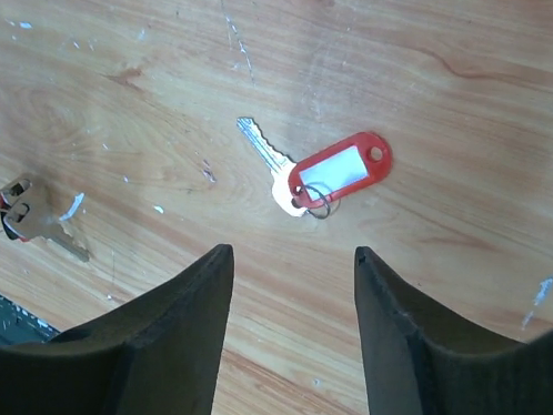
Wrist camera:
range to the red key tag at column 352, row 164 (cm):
18.4
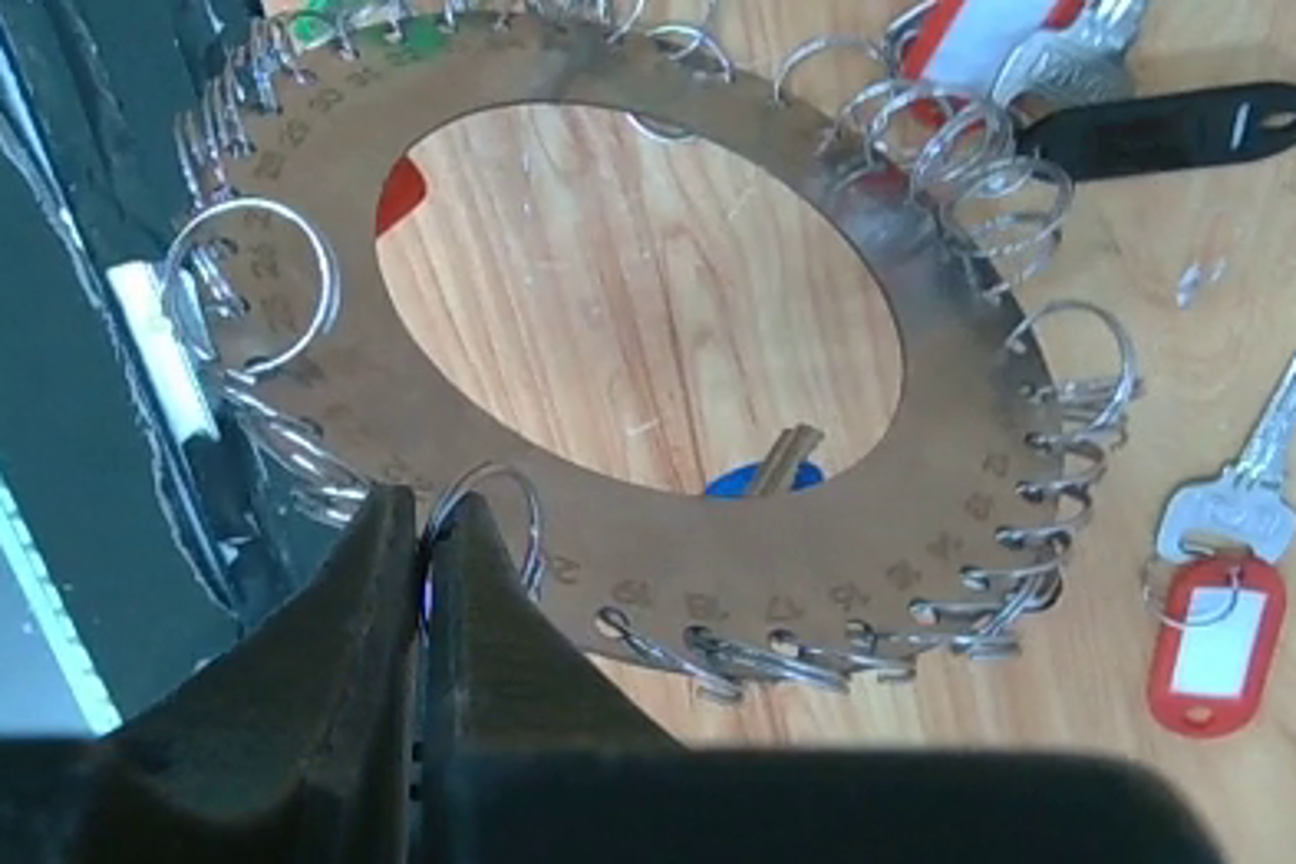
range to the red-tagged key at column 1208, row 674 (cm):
27.7
